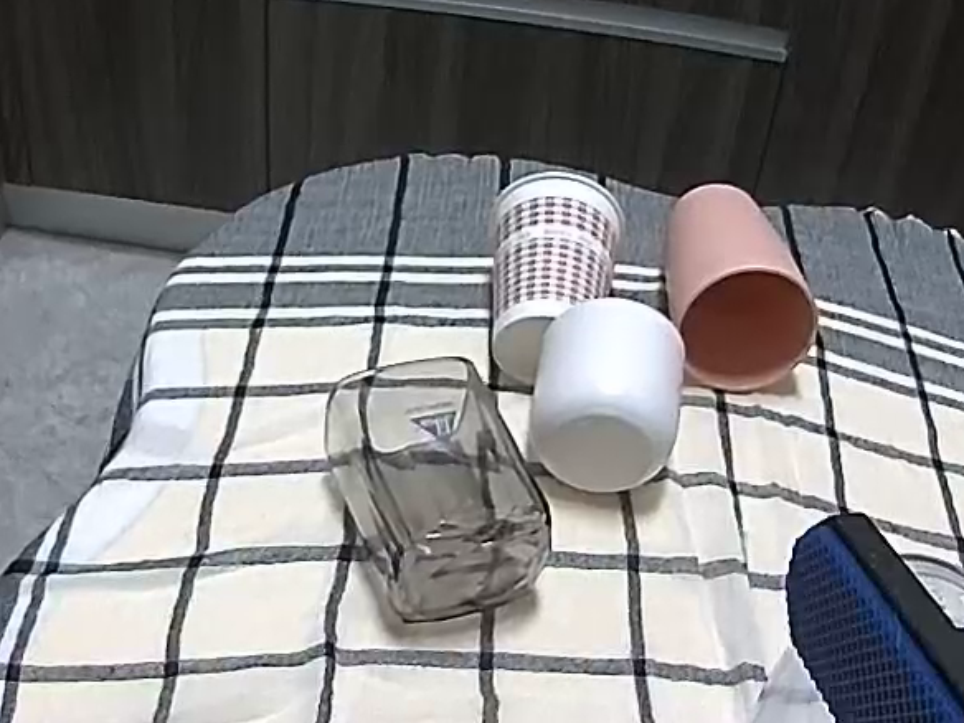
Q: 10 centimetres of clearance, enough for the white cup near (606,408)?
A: yes
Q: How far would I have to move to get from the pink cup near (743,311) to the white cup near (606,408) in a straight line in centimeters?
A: 14.1 centimetres
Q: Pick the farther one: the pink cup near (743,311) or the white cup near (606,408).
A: the pink cup
